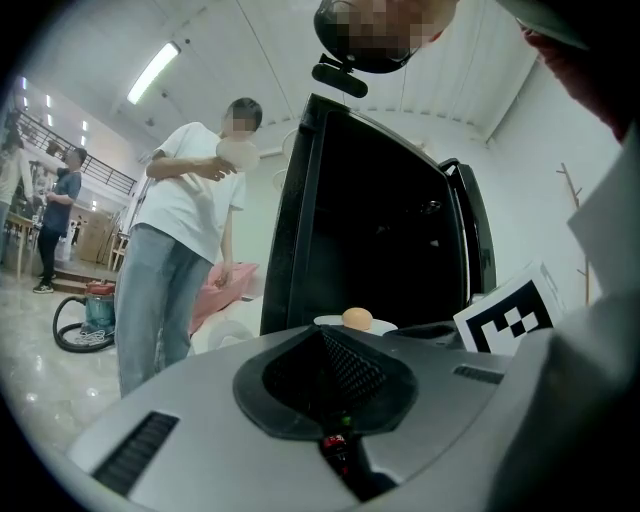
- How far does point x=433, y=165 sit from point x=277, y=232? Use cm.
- Looks like 35.8 centimetres.
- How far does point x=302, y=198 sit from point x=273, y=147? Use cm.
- Looks like 236.8 centimetres.
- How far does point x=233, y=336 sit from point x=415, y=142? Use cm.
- Looks like 260.5 centimetres.
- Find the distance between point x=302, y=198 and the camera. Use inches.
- That's 5.3 inches.
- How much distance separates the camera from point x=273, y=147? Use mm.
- Roughly 1865 millimetres.
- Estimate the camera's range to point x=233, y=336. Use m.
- Estimated at 0.714 metres.
